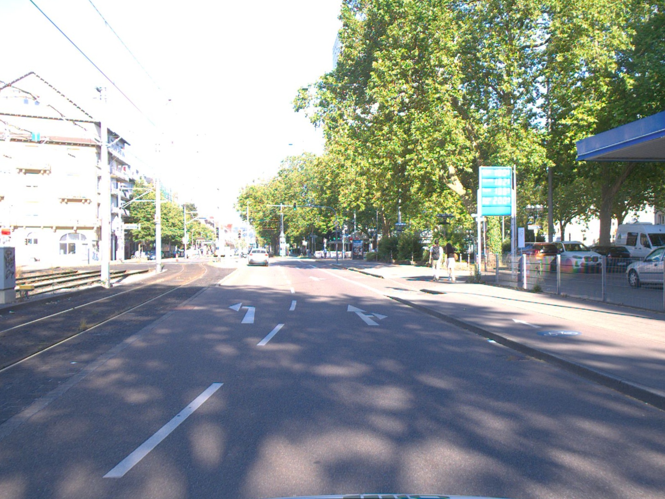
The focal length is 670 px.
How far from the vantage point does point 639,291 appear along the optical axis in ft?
54.8

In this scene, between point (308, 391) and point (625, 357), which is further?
point (625, 357)

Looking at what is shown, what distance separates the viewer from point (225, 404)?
6.33 metres

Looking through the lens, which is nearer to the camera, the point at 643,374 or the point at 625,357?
the point at 643,374

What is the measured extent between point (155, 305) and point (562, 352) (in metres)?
10.2

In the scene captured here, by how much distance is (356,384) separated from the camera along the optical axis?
24.2 feet

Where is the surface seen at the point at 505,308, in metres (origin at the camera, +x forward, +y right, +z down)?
(14.80, 3.86, 1.25)

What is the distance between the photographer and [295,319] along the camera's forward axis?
13502 mm

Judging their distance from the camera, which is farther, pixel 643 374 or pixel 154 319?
pixel 154 319

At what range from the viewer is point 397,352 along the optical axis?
969 cm

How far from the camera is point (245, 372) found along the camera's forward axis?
26.3 feet

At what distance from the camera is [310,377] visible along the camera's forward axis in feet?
25.4

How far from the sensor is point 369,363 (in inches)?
342

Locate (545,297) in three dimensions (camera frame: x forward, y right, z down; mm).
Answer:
(16691, 5372, 1144)

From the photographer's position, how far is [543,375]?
26.4ft

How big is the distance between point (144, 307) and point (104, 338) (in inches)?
206

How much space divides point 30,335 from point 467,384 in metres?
7.37

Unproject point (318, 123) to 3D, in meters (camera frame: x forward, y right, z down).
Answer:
(41.53, -0.85, -7.43)

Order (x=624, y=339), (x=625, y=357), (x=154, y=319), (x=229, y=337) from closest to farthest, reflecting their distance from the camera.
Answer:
(x=625, y=357), (x=624, y=339), (x=229, y=337), (x=154, y=319)

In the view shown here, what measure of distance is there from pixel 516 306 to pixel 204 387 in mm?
9811

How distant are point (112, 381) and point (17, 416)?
1.56 meters

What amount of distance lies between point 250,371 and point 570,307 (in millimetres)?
8694

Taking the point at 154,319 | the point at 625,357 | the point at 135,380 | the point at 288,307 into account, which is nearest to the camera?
the point at 135,380
